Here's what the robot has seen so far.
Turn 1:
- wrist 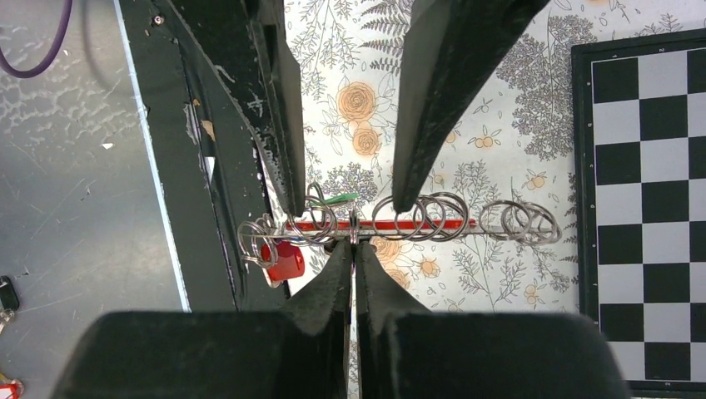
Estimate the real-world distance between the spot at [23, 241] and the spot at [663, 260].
About 69.8 cm
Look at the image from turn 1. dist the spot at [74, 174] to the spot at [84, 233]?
About 7.2 cm
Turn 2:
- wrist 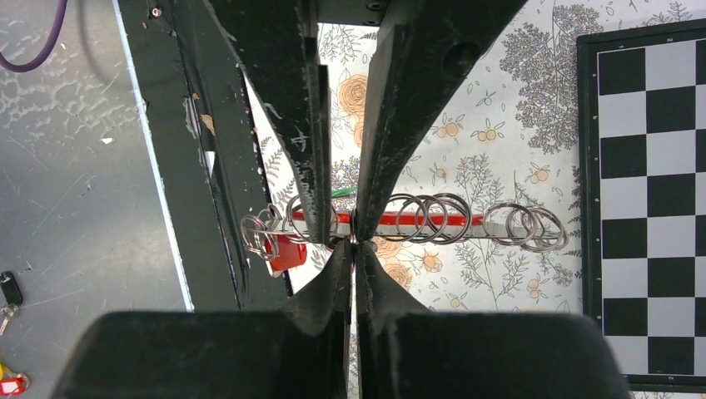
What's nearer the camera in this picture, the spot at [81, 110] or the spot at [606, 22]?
The spot at [606, 22]
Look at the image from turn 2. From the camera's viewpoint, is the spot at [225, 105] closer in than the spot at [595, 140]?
No
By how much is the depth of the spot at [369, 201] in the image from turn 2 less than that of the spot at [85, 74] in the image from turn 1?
29.9 cm
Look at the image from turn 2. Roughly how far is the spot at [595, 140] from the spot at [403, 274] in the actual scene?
About 21.3 cm
